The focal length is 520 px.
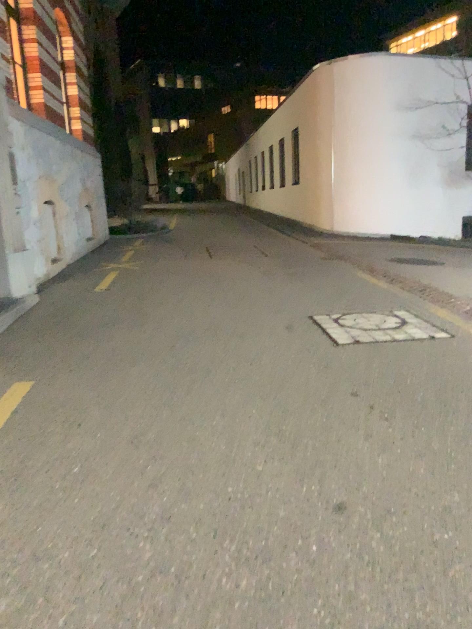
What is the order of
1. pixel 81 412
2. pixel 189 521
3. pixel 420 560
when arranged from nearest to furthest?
pixel 420 560 → pixel 189 521 → pixel 81 412

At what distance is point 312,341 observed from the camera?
478cm

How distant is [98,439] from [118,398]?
638 millimetres

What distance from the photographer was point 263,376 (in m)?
4.02

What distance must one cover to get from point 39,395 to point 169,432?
119 cm

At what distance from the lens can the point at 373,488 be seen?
2494mm

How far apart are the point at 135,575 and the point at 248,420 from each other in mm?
1408

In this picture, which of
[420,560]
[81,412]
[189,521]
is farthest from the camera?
[81,412]

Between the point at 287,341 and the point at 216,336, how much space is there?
2.25 ft

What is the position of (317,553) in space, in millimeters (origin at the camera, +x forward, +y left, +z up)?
(2088, -328, -980)

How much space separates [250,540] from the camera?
2150 mm

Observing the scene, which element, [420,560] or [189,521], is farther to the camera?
[189,521]

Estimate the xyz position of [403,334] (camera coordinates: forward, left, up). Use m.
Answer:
(4.71, -1.52, -0.24)

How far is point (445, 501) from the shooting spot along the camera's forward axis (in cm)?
239

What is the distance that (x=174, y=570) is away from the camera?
1.98m

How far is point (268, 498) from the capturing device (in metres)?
2.42

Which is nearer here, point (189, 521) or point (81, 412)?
point (189, 521)

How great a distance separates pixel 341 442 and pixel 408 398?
82 cm

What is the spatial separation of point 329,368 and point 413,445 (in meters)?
1.29

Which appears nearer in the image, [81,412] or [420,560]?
[420,560]

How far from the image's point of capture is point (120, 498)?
8.04 feet

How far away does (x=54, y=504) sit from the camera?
2.44 metres

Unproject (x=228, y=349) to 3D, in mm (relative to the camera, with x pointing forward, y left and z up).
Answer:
(4656, 56, -368)
